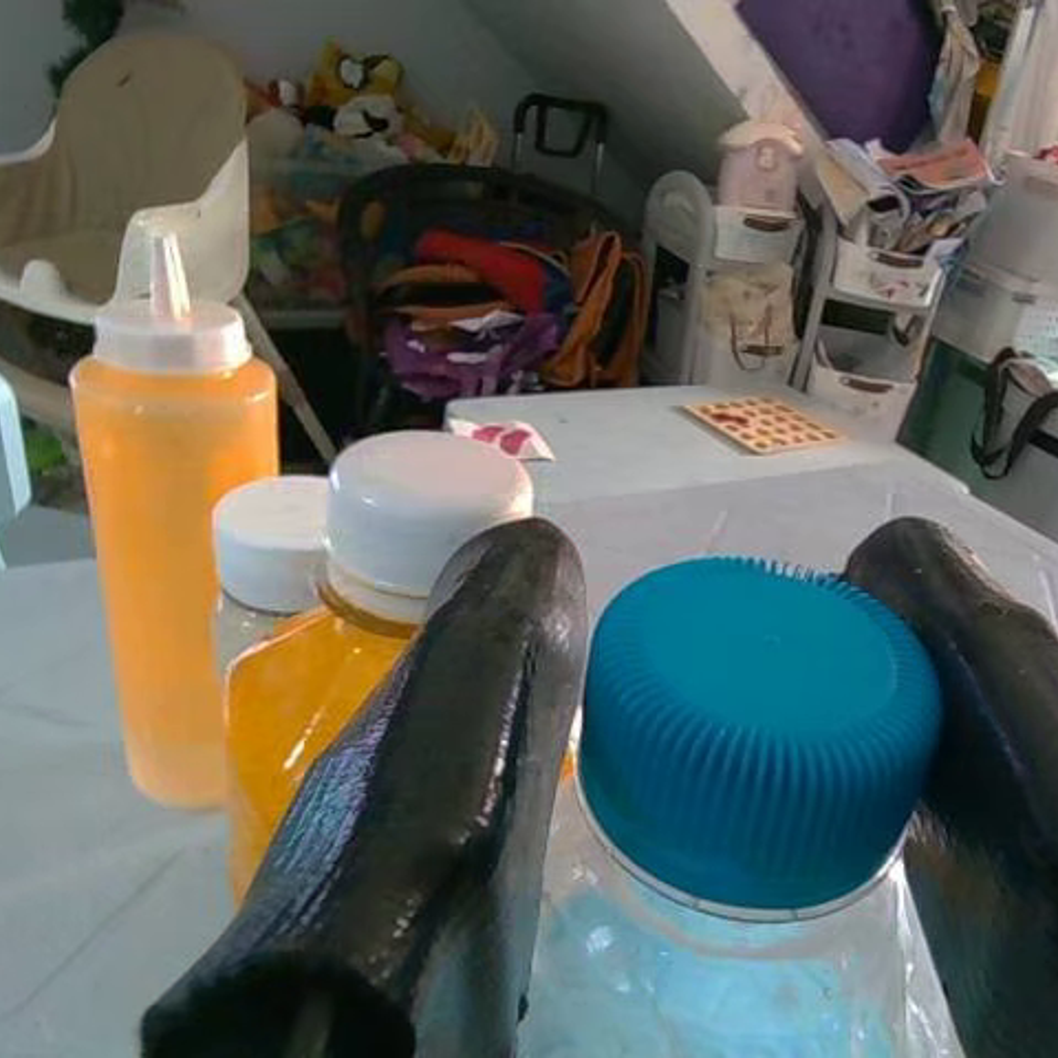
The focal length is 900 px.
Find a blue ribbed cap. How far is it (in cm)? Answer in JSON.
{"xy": [761, 706], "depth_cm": 7.4}
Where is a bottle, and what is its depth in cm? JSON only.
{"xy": [175, 397], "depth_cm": 24.3}
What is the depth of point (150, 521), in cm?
25.6
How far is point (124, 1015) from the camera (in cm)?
24.8
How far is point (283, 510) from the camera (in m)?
0.22
